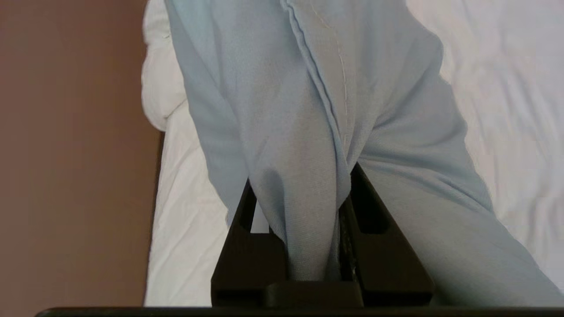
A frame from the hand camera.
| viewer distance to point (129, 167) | 1.77 meters. |
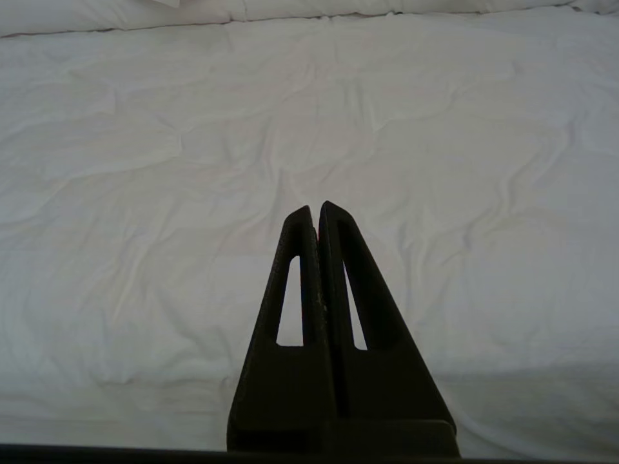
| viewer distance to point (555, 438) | 0.45 meters. |
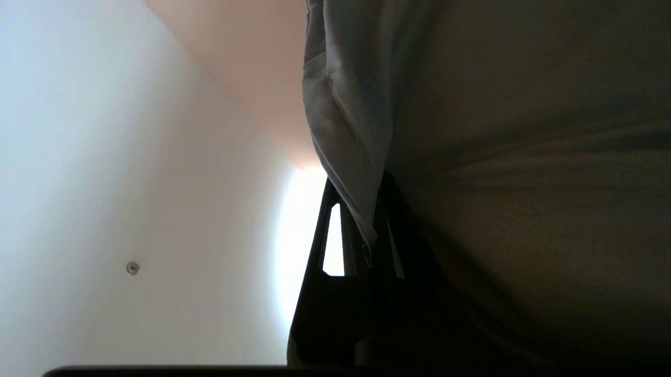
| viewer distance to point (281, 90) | 1.85 meters. |
